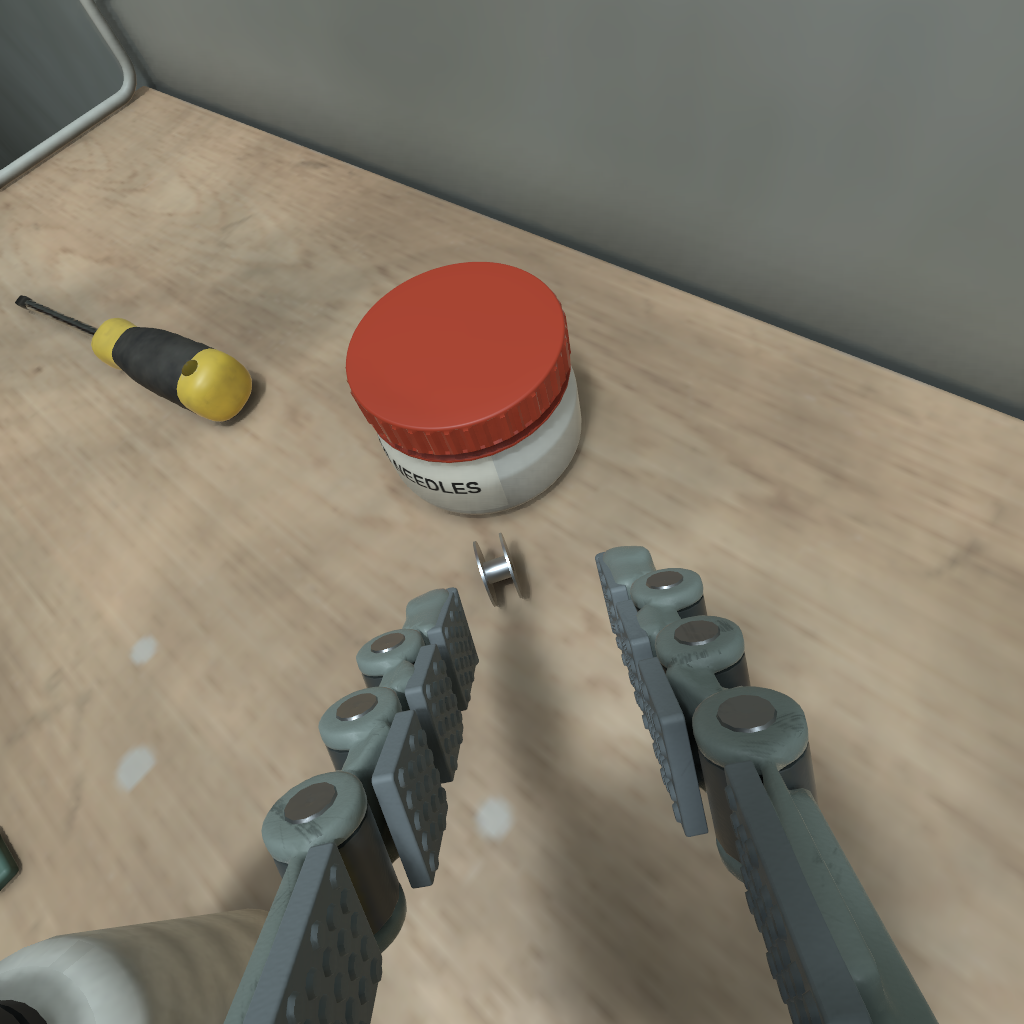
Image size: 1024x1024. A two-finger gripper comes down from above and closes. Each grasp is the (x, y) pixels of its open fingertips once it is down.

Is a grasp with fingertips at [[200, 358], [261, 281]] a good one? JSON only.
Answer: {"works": false, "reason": "finger_hits_object"}

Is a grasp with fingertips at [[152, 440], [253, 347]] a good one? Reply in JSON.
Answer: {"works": true}

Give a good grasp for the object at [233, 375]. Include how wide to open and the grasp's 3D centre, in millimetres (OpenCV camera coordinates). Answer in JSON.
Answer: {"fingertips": [[140, 415], [207, 343]], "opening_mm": 52, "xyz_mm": [-175, -69, 328]}

